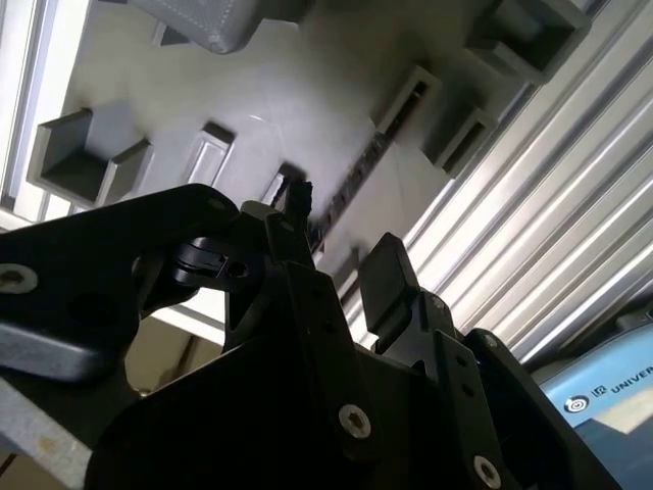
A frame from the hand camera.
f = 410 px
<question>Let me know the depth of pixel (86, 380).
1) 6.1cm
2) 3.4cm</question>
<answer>1</answer>
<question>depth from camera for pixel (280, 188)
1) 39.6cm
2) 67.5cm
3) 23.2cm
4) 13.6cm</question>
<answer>3</answer>
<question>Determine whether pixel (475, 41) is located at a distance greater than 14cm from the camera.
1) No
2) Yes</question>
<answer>2</answer>
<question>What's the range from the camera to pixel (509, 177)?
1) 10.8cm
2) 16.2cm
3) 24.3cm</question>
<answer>3</answer>
